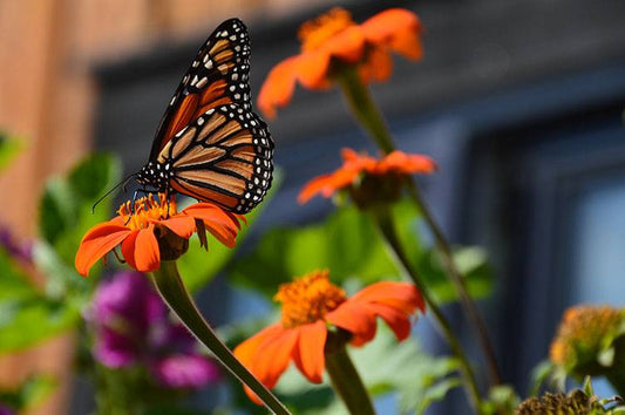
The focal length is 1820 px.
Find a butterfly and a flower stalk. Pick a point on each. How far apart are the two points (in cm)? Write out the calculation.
Butterfly: pixel (212, 129), depth ≈ 59.7 cm
Flower stalk: pixel (445, 249), depth ≈ 62.3 cm
Difference across the image ≈ 8.7 cm
Depth difference = 62.3 - 59.7 = 2.6 cm
Distance = √(difference across the image² + depth difference²) = √(8.7² + 2.6²) = 9.1 cm
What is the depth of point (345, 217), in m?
0.835
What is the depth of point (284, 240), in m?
0.830
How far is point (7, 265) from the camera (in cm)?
79.6
